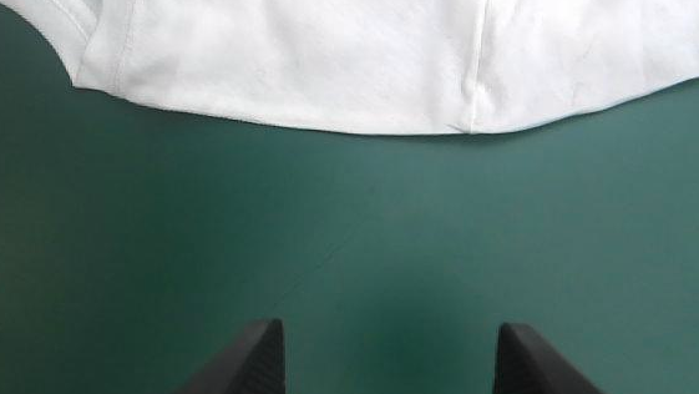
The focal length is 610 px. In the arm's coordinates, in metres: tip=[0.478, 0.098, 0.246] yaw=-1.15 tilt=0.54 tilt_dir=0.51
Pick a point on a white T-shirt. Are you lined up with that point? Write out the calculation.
White T-shirt: at (343, 33)
Going straight down, the gripper lands at: (401, 337)
Offset right in the image ≈ -0.030 m
Offset up in the image ≈ 0.143 m
Image right, in the arm's axes = (cos(yaw), sin(yaw)) = (cos(-1.15), sin(-1.15)) = (0.408, -0.913)
Image up, in the arm's axes = (-sin(yaw), cos(yaw)) = (0.913, 0.408)
Move = offset right × image right + offset up × image up = -0.030 × (0.408, -0.913) + 0.143 × (0.913, 0.408) = (0.118, 0.086) m
New position = tip + move = (0.478, 0.098) + (0.118, 0.086) = (0.596, 0.184) m
Length of the move = √(0.118² + 0.086²) = 0.146 m
Lined up (within 0.02 m)? 0.146 ≥ 0.02, so no
